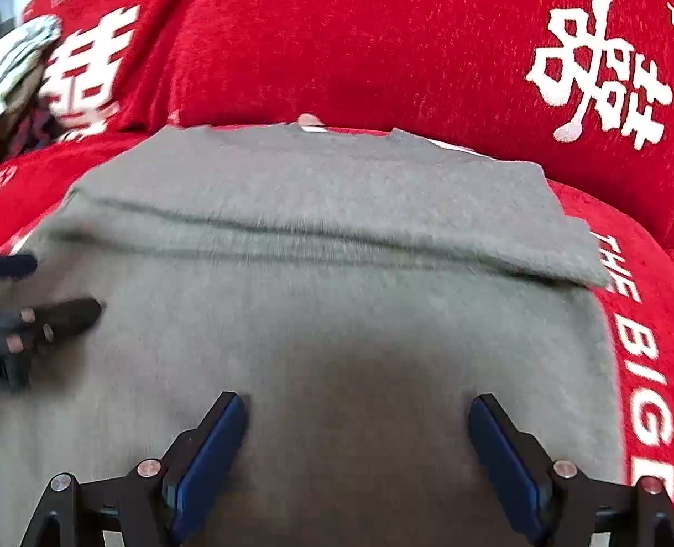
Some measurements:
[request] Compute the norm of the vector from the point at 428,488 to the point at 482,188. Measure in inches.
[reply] The distance from the point at 428,488 to the point at 482,188 is 8.3in.
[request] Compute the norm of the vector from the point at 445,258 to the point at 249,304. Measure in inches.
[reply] The distance from the point at 445,258 to the point at 249,304 is 3.8in.
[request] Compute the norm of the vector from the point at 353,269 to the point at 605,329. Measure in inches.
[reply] The distance from the point at 353,269 to the point at 605,329 is 5.1in.
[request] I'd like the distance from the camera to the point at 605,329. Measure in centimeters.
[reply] The range from the camera to the point at 605,329 is 12.3cm.
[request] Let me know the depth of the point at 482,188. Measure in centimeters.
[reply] From where the picture was taken, the point at 482,188 is about 23.2cm away.
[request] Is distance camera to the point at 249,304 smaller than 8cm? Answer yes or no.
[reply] No
